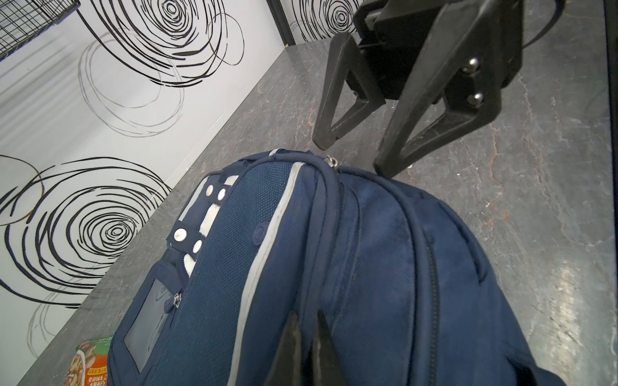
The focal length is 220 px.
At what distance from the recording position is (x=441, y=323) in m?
0.092

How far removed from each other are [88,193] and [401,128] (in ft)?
2.058

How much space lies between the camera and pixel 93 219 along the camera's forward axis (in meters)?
0.477

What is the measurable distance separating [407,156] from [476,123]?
4.6 cm

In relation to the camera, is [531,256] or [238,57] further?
[238,57]

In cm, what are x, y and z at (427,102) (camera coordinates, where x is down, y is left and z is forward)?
(-4.5, -6.2, 11.0)

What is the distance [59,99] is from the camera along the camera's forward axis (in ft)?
1.335

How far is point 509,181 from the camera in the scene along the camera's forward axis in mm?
256

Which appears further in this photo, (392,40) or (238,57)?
(238,57)

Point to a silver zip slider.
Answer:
(332, 162)

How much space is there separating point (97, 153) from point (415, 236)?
0.627 m

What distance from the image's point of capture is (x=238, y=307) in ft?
0.398

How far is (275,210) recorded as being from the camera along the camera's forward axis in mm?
127

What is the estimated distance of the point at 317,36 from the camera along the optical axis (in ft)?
2.429

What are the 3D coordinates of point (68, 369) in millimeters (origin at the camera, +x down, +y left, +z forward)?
(277, 411, 370)

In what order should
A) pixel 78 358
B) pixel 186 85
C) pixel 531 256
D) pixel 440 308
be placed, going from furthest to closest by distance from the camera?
1. pixel 186 85
2. pixel 78 358
3. pixel 531 256
4. pixel 440 308

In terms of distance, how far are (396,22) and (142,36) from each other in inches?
23.54

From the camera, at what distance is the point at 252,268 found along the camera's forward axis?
4.29 inches
